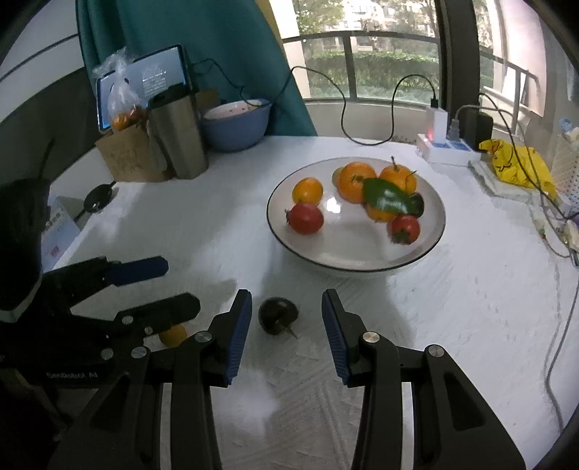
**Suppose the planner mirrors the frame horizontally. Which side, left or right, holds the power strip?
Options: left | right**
left

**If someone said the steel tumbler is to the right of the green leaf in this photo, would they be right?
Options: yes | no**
no

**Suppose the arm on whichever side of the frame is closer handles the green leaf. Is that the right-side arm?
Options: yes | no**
yes

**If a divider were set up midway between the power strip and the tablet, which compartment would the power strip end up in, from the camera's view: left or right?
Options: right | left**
right

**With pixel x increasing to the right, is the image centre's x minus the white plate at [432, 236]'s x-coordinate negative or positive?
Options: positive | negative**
negative

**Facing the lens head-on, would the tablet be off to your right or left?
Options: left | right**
right

